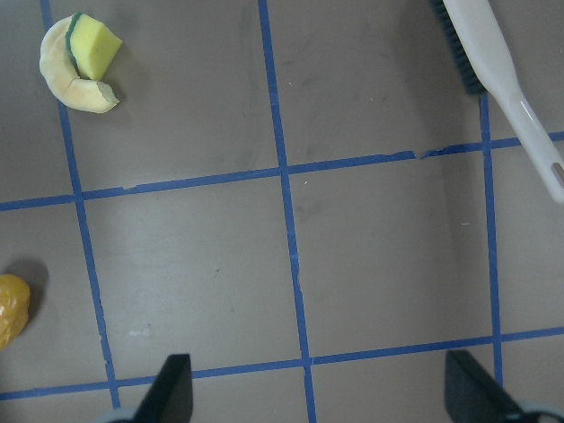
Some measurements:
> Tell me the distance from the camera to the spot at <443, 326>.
20.1 inches.
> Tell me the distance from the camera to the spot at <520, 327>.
20.0 inches.
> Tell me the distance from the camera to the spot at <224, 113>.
18.9 inches.
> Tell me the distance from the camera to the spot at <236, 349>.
20.5 inches.
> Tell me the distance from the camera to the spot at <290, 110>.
18.8 inches.
